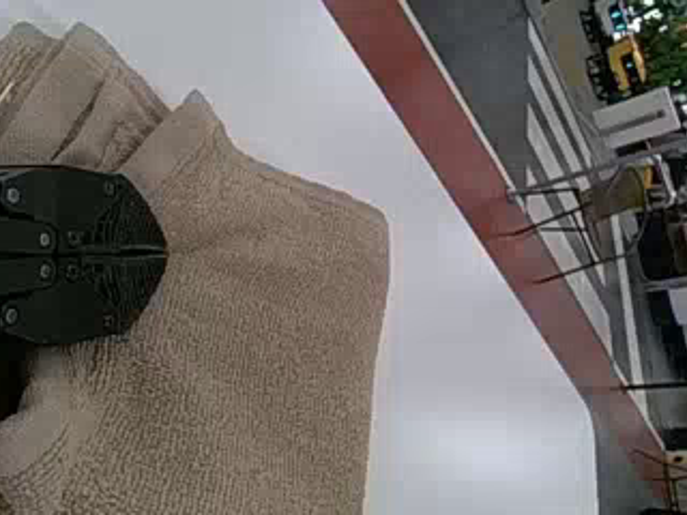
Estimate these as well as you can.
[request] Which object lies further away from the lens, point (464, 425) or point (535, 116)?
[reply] point (535, 116)
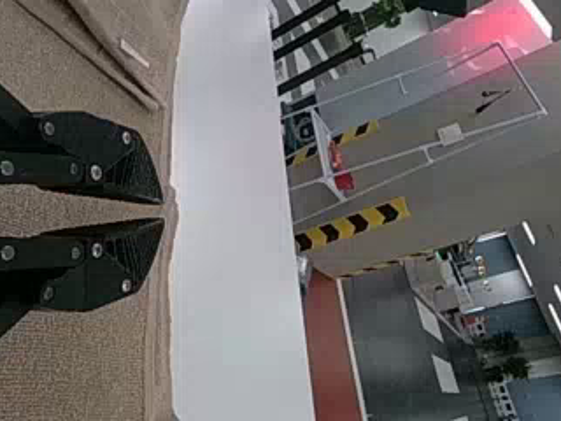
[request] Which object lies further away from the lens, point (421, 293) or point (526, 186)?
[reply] point (421, 293)
